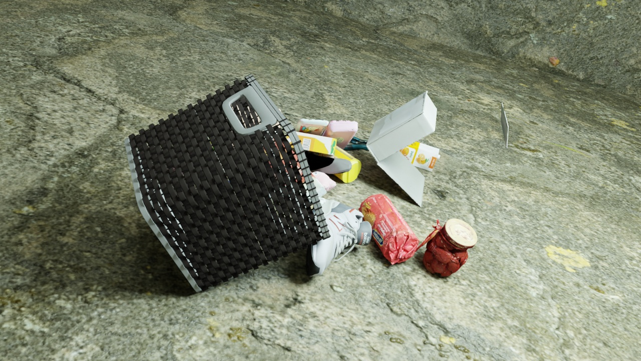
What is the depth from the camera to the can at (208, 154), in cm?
109.0
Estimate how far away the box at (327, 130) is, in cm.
121.1
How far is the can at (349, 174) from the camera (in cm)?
119.0
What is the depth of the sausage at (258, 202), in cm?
101.8
